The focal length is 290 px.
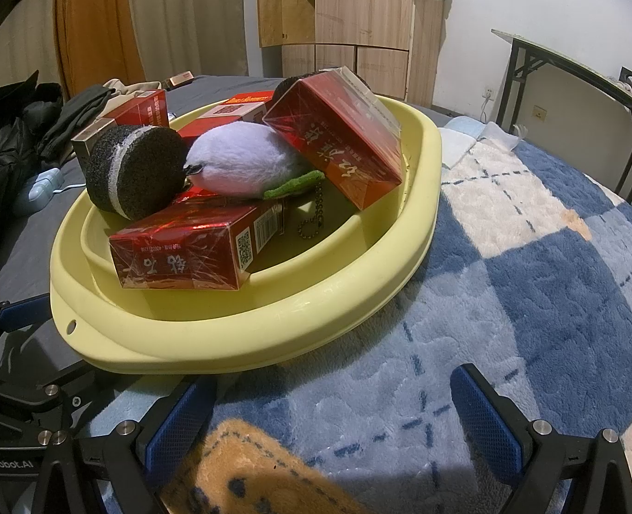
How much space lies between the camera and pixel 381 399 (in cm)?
7.8

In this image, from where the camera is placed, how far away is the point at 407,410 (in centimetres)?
7.5

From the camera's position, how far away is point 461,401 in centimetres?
7.2

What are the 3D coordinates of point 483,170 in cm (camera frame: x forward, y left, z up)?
(15.2, -10.3, 5.7)

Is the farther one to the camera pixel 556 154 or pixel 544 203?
pixel 556 154

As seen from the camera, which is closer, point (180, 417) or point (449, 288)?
point (180, 417)

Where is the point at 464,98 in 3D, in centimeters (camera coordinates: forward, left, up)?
(153.8, -97.9, 111.1)

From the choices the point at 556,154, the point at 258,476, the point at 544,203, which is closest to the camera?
the point at 258,476

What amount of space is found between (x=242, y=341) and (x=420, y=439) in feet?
0.196

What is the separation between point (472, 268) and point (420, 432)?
68mm

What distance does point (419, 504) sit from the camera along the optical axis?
54mm

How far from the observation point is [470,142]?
7.00 inches

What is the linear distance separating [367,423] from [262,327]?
0.042 metres

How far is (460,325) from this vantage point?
9.0 cm

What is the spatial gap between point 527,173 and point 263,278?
18.3 centimetres

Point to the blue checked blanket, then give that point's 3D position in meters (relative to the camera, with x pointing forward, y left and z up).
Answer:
(561, 294), at (0.090, -0.107, -0.013)

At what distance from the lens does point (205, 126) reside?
17.7 cm

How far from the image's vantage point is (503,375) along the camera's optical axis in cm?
7.6
